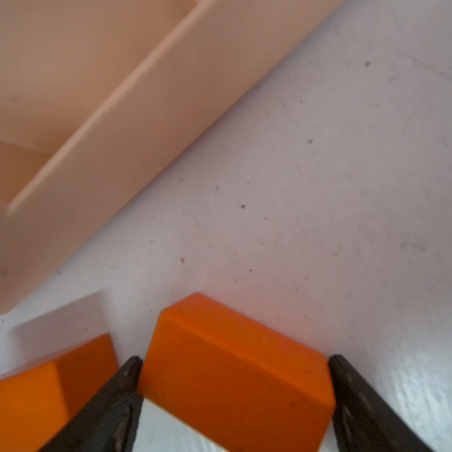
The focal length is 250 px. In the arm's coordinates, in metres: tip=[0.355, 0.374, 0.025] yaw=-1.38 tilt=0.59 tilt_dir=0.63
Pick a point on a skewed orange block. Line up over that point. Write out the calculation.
Skewed orange block: at (244, 383)
Where the gripper would land: (240, 369)
Offset right in the image ≈ 0.006 m
Offset up in the image ≈ 0.003 m
Image right, in the arm's axes = (cos(yaw), sin(yaw)) = (cos(-1.38), sin(-1.38)) = (0.190, -0.982)
Image up, in the arm's axes = (-sin(yaw), cos(yaw)) = (0.982, 0.190)
Move = offset right × image right + offset up × image up = 0.006 × (0.190, -0.982) + 0.003 × (0.982, 0.190) = (0.004, -0.005) m
Target = tip + move = (0.355, 0.374) + (0.004, -0.005) = (0.359, 0.369) m
Distance to move = √(0.004² + (-0.005)²) = 0.006 m
Lined up before moving (within 0.02 m)? 0.006 < 0.02, so yes
